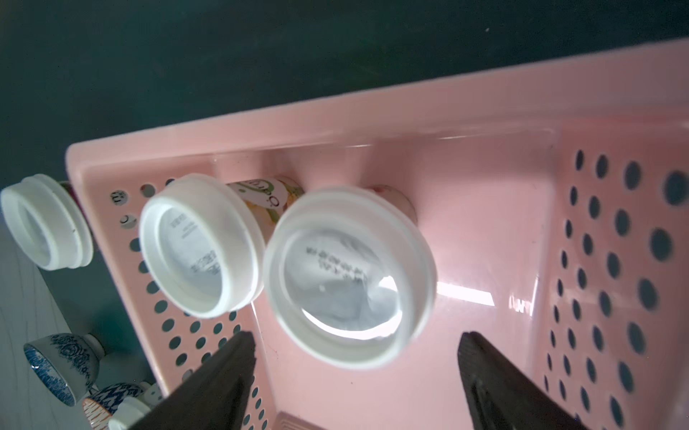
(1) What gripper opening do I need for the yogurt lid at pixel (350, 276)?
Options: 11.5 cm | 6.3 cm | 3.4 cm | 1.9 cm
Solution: 6.3 cm
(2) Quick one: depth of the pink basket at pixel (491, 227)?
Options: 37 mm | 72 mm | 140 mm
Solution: 140 mm
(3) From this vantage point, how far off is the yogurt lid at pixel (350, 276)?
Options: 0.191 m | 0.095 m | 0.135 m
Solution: 0.095 m
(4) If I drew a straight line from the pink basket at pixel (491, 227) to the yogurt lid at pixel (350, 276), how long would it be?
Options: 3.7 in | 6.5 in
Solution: 3.7 in
